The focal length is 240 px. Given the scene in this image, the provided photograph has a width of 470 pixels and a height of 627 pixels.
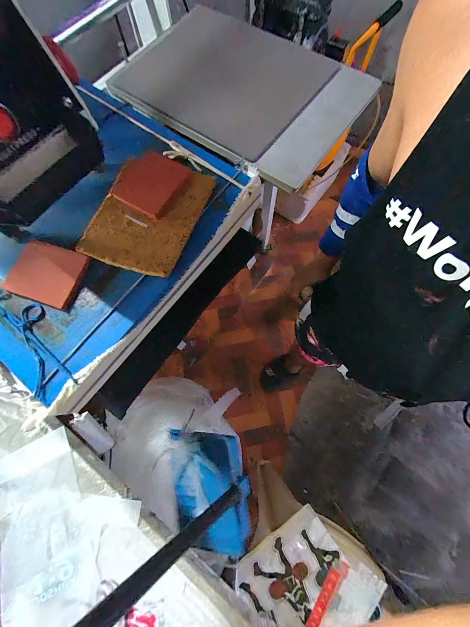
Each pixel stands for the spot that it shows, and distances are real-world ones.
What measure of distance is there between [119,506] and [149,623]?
18.3cm

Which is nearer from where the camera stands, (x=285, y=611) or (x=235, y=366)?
(x=285, y=611)

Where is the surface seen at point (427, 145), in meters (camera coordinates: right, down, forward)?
(0.143, -0.125, 0.181)

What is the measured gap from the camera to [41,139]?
0.23 metres

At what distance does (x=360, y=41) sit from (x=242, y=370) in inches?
52.94

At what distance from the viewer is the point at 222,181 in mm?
352

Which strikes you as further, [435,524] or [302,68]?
[435,524]

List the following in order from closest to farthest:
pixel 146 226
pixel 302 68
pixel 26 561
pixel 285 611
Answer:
pixel 146 226 → pixel 26 561 → pixel 285 611 → pixel 302 68

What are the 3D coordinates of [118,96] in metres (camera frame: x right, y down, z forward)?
(-0.311, -0.578, 0.648)

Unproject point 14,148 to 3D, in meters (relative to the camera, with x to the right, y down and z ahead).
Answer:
(-0.201, -0.150, 0.221)

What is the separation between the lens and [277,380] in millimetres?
1246

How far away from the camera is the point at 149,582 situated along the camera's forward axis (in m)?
0.31

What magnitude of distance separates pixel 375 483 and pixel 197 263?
1477 mm

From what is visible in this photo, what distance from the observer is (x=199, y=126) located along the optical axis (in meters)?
1.08

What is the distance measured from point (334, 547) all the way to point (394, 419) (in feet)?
2.48

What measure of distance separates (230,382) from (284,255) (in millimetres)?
801

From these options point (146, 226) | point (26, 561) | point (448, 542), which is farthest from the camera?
point (448, 542)

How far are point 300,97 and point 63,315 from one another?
4.359ft

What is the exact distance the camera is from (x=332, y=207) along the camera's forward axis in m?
1.62

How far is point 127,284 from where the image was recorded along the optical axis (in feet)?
1.03

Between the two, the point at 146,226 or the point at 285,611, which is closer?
the point at 146,226

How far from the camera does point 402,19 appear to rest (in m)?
1.03

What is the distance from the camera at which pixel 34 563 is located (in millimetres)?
439
